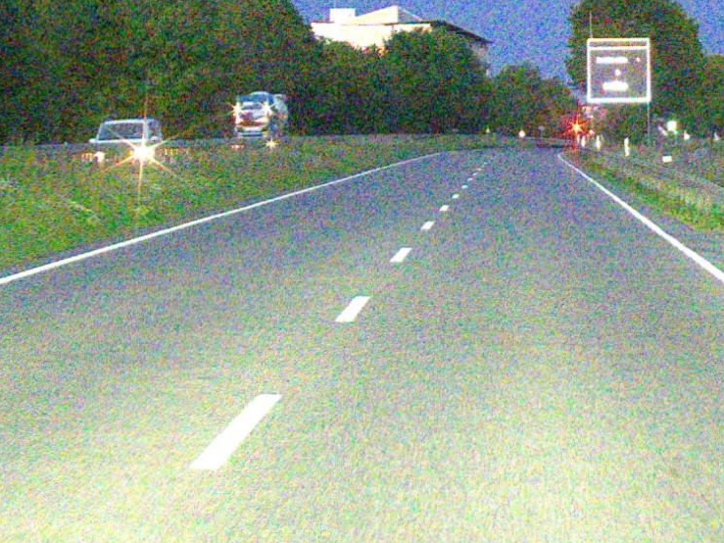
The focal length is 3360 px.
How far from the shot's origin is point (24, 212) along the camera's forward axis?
130ft

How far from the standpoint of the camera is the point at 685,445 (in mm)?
15921

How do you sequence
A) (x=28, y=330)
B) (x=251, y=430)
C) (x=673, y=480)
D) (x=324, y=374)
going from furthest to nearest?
(x=28, y=330) > (x=324, y=374) > (x=251, y=430) > (x=673, y=480)

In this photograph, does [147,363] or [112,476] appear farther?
[147,363]

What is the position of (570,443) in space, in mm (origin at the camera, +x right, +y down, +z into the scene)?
(991, 814, 15972)

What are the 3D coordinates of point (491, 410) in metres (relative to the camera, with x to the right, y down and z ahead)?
(0.69, 0.73, 17.99)

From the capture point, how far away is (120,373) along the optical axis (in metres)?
20.3

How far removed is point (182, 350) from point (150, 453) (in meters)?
7.07

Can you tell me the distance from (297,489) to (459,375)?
633 centimetres

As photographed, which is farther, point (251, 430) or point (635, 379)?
point (635, 379)

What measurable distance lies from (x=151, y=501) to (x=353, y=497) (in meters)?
0.81

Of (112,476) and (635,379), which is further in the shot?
(635,379)

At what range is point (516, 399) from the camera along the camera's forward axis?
18.7 meters

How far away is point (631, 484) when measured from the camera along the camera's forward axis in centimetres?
1416

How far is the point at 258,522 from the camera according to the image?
12760 millimetres

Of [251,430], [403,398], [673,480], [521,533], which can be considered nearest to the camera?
[521,533]

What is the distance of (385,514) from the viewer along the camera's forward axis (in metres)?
13.1

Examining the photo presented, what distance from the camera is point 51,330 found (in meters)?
24.8

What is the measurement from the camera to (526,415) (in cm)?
1752

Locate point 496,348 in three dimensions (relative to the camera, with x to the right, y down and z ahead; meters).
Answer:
(0.91, 0.52, 22.79)

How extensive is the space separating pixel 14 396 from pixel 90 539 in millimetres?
6531

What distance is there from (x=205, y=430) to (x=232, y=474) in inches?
88.3

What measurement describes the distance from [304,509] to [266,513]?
0.16m
